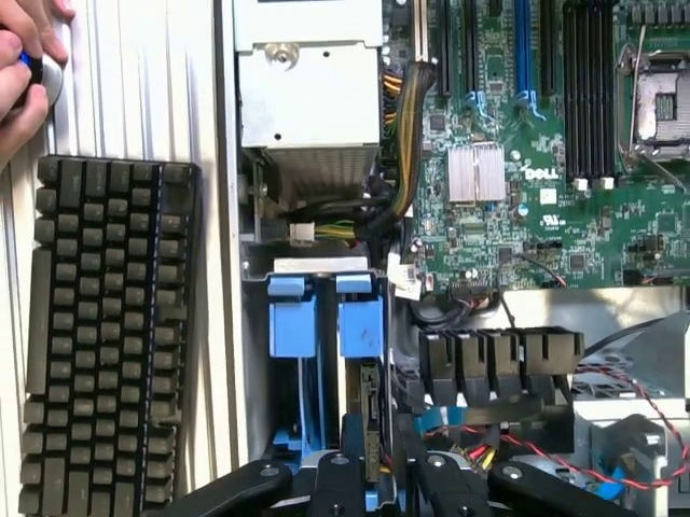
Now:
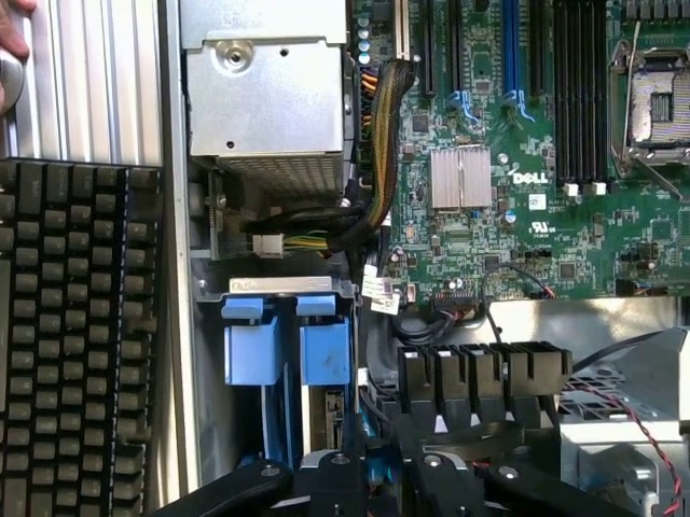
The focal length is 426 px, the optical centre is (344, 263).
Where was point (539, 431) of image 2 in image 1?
[554, 407]
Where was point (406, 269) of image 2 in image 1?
[425, 260]
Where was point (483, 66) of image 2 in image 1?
[496, 68]
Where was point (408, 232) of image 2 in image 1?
[426, 224]
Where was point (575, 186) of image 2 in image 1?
[584, 181]
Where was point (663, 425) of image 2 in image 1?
[670, 403]
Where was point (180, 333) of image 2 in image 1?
[232, 307]
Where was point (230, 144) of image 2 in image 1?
[277, 137]
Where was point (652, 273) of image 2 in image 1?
[658, 263]
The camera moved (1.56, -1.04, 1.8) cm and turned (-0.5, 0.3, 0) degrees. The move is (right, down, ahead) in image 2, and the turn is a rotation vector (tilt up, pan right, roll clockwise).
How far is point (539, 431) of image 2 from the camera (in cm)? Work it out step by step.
Match in image 1: (554, 407)
Lens distortion: small
With the camera's turn undone = (554, 407) rotated by (0.5, -0.3, 0) degrees = (551, 403)
Parallax in y = 403 - 431 = -28 px
Pixels from centre = 403 - 263 = 140 px
Depth = (focal length * move down - pixels from centre * move ahead) / parallax = (426 * (-1.04) - 140 * 1.8) / (-28) = (-443.04 - 252) / (-28) = -695.04 / (-28) = 24.8 cm
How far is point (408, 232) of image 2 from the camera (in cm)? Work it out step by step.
Match in image 1: (426, 224)
Lens distortion: small
With the camera's turn undone = (426, 224) rotated by (0.5, -0.3, 0) degrees = (424, 220)
Parallax in x = 424 - 408 = 16 px
Pixels from centre = 424 - 344 = 80 px
Depth = (focal length * move right - pixels from centre * move ahead) / parallax = (426 * 1.56 - 80 * 1.8) / 16 = (664.56 - 144) / 16 = 520.56 / 16 = 32.5 cm
